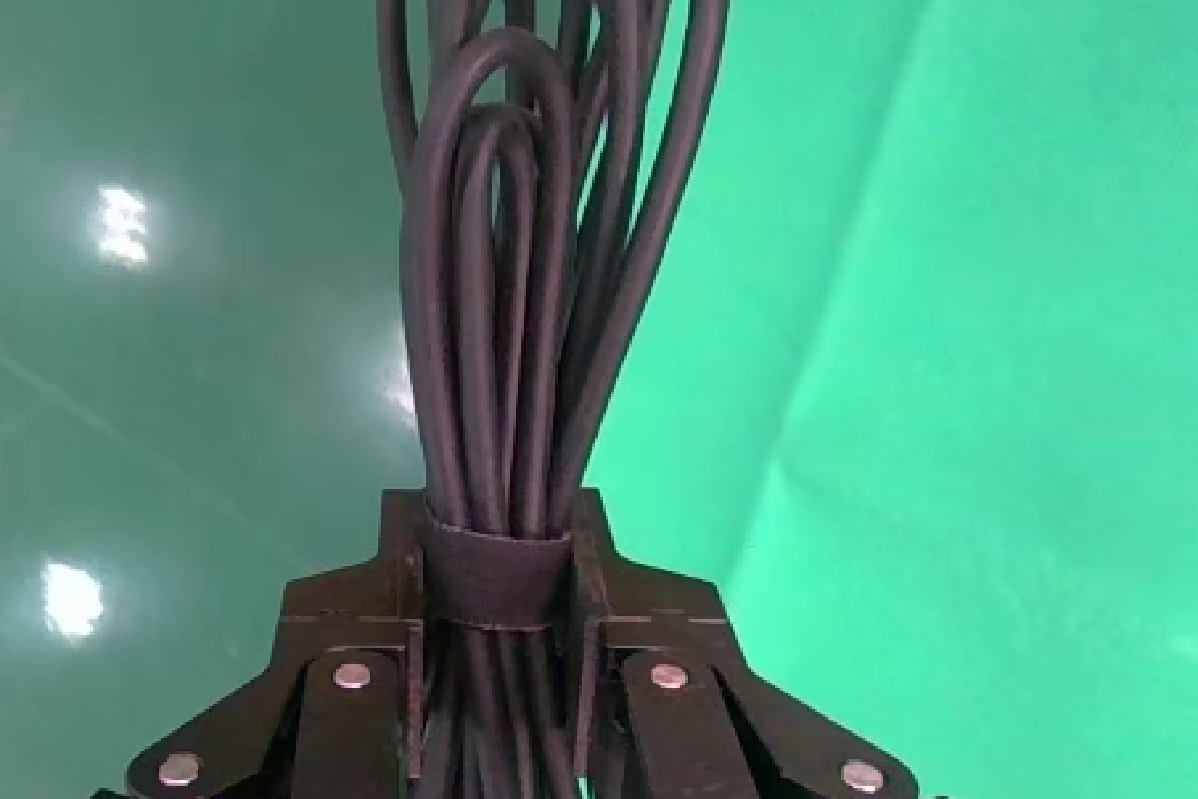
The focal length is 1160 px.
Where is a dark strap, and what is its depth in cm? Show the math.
Location: (493, 575)
Opposite edges: (486, 627), (498, 538)
Size in pixels = √((498 − 486)² + (627 − 538)²) = 90 px
Actual size ≈ 1.2 cm
Distance from the camera = focal length × actual size / size in pixels = 1160 × 1.2 / 90 = 15.5 cm
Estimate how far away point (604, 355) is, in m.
0.145
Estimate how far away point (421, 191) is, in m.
0.138
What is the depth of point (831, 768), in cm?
11.0
